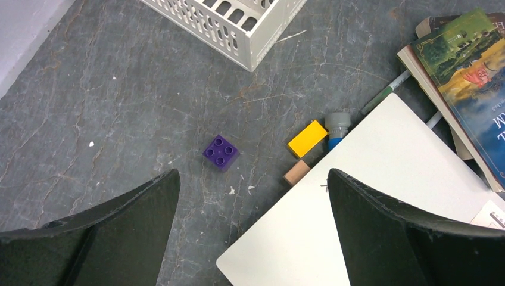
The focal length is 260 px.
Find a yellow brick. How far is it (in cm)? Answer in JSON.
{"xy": [314, 132], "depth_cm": 33.7}
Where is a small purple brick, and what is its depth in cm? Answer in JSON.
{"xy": [221, 152], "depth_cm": 30.9}
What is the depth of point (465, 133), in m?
0.309
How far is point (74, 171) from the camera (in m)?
0.342
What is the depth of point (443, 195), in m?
0.313
